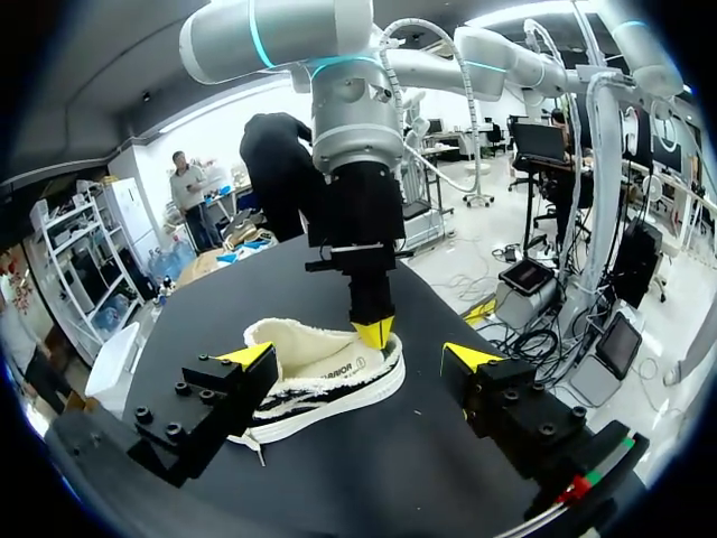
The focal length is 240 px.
<question>what's the gap in depth from the shoe at column 319, row 387 to pixel column 503, row 207
Answer in feet. Return JSON.</question>
<answer>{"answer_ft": 7.0}</answer>
<question>Quick one: depth of pixel column 289, row 95 (feet)? Return JSON.</question>
<answer>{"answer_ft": 11.5}</answer>
<question>Guess how far pixel column 206, row 229 is from the lens. Answer in feet. Return JSON.</question>
<answer>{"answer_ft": 8.8}</answer>
<question>Can you tell how far pixel column 329, row 224 is from the camera (feet)? Return JSON.</question>
<answer>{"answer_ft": 0.8}</answer>
<question>Compared with pixel column 415, row 218, is pixel column 196, row 105 farther from the camera? Return JSON.</question>
<answer>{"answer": true}</answer>
<question>From this vantage point, how far off is pixel column 183, row 256 (feet)? Return JSON.</question>
<answer>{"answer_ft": 7.0}</answer>
<question>Measure how far pixel column 289, row 95 and the shoe at column 319, row 387 are from each other. Answer in feet. Return JSON.</question>
<answer>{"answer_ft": 15.9}</answer>
